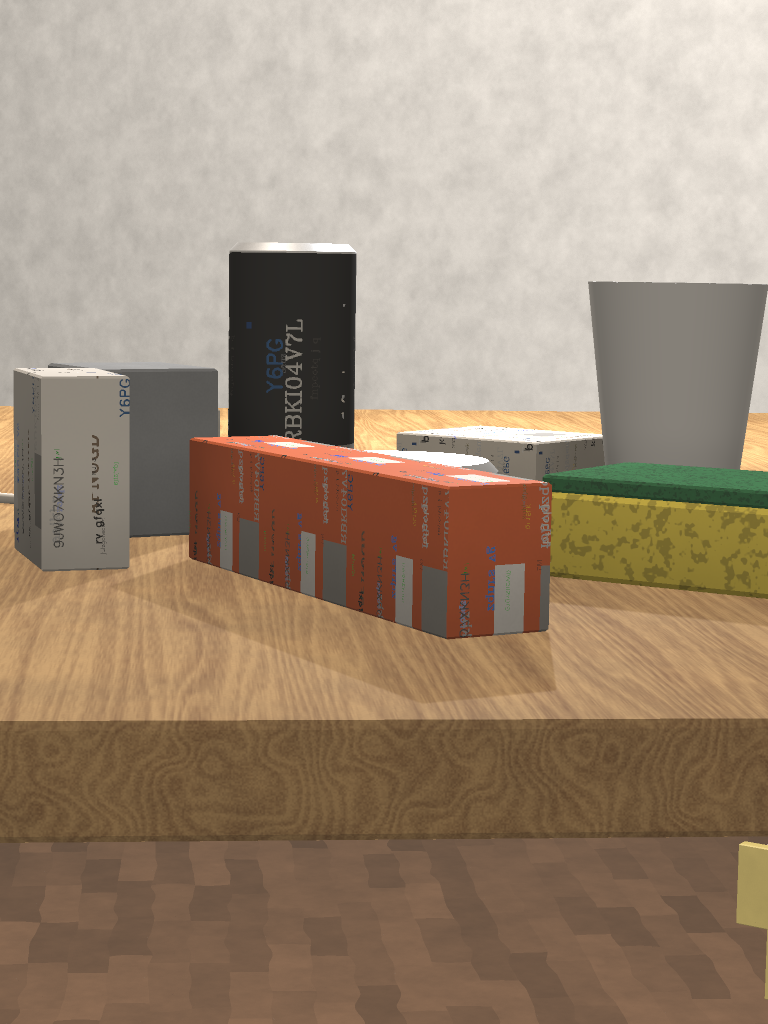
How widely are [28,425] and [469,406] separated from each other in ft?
10.06

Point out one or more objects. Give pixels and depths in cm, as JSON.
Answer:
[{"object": "cup", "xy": [676, 369], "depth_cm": 95.1}]

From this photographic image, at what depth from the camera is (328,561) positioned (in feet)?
2.28

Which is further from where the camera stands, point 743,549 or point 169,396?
point 169,396

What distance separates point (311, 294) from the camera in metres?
1.07

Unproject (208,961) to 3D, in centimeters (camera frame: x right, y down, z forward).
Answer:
(-22.1, 56.7, 266.9)

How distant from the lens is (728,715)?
528mm

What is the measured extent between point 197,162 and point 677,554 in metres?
3.50

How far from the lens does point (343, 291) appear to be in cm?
108.4

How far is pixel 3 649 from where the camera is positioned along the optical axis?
60.3cm

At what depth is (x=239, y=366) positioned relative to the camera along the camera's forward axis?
3.566 ft

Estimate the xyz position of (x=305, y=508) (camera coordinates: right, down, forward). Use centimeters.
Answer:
(-2.6, -0.1, 70.8)

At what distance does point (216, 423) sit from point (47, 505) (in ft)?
0.42

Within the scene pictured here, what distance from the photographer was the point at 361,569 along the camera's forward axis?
26.56 inches

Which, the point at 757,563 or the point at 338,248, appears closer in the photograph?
the point at 757,563

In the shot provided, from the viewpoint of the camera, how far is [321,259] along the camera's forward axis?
1.07m

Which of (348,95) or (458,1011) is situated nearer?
(458,1011)

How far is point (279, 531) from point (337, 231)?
10.741ft
